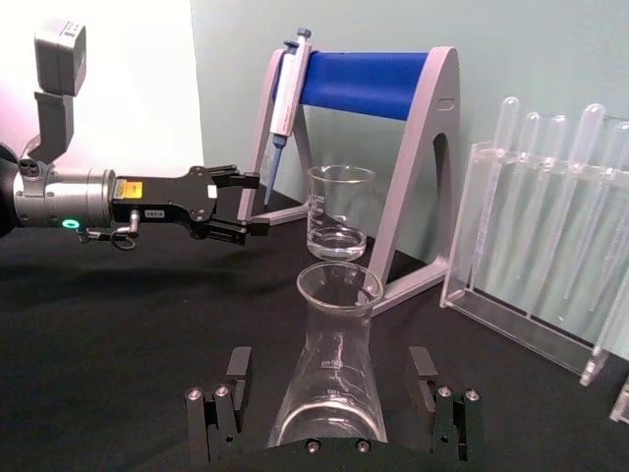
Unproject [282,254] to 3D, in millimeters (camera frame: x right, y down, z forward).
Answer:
(-42, 26, 555)

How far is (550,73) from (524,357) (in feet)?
0.910

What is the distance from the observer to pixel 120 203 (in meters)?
0.358

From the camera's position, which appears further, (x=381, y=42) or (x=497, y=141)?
(x=381, y=42)

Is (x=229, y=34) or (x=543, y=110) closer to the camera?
(x=543, y=110)

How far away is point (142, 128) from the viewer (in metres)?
1.018

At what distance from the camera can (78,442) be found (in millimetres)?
270

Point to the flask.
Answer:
(332, 375)

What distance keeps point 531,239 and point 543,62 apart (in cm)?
17.9

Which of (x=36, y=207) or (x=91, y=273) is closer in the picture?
(x=36, y=207)

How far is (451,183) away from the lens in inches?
17.36

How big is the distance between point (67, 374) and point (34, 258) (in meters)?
0.265

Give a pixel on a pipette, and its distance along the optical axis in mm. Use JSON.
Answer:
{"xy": [284, 88], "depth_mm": 509}

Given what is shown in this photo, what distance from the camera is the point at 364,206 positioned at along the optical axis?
1.728 feet

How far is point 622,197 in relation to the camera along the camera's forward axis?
0.344 metres

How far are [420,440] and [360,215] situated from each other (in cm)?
30.3

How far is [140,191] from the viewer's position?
1.224 feet

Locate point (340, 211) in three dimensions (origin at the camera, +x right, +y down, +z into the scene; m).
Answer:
(0.038, -0.032, 0.515)

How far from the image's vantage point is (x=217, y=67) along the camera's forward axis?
0.932 meters
